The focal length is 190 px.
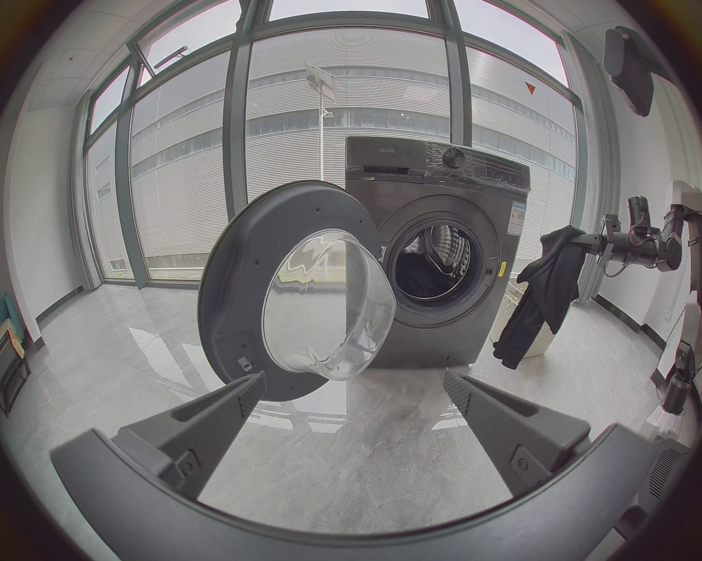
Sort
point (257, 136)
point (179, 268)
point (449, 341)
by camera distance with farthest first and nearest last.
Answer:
point (179, 268) → point (257, 136) → point (449, 341)

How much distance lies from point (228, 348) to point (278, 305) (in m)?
0.094

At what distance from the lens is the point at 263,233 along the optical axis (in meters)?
0.227

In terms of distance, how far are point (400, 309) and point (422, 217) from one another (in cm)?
30.9

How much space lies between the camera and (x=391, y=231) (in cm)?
52.9

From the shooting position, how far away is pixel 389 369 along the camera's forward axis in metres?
0.756

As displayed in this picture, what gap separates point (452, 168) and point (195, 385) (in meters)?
1.224

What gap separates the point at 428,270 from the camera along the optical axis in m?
0.715

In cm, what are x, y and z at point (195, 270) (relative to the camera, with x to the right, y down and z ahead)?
(-142.0, -9.0, 142.5)

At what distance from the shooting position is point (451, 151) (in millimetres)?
407

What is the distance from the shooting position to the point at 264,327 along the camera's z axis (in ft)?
0.860

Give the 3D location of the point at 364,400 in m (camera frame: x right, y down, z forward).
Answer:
(0.049, 0.445, 0.625)

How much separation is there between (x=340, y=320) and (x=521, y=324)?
1.499ft

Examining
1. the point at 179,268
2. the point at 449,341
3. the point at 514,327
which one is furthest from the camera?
the point at 179,268

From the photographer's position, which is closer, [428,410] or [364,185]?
[364,185]

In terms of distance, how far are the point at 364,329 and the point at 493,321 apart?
1.858 ft

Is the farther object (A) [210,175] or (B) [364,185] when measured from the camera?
(A) [210,175]

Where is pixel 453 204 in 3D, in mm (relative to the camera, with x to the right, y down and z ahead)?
(294, -217, 483)

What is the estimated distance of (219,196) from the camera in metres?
1.135

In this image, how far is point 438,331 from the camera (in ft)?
2.157

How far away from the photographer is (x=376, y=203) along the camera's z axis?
494mm

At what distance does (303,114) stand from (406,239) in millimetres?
1182

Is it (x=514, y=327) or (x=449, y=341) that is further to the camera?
(x=449, y=341)
